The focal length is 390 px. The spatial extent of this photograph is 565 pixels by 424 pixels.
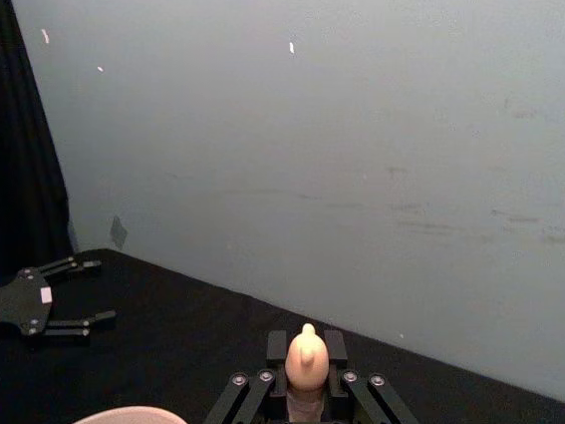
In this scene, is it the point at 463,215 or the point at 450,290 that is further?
the point at 450,290

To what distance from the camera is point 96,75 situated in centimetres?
73.2

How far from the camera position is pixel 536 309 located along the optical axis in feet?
1.25

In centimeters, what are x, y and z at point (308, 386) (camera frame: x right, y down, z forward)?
(0.9, 6.2, 13.7)

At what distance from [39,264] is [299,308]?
0.69m

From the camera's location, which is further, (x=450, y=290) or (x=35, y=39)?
(x=35, y=39)

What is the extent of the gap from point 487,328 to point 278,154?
12.73 inches

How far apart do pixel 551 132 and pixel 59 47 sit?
85.4 cm

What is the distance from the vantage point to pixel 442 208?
0.41 meters

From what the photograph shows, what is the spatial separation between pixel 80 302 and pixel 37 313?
1.042 ft

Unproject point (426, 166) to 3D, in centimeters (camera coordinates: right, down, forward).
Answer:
(15.2, -4.8, 41.1)

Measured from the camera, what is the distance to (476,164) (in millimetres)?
380

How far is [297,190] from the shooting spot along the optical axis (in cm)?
52.3

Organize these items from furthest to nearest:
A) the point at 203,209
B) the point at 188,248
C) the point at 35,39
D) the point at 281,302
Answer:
the point at 35,39 > the point at 188,248 > the point at 203,209 > the point at 281,302

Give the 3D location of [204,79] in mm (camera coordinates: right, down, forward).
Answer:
(-112, -192, 570)

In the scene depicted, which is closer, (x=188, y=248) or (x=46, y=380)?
(x=46, y=380)

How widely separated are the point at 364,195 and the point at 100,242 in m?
0.68

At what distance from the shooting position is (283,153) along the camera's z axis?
0.52 metres

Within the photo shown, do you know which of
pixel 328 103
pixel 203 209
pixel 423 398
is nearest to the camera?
pixel 423 398

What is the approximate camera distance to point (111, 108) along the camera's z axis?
2.403ft

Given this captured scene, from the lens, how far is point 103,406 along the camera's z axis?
1.393 feet

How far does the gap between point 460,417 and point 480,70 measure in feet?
1.07

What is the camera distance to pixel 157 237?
755 millimetres
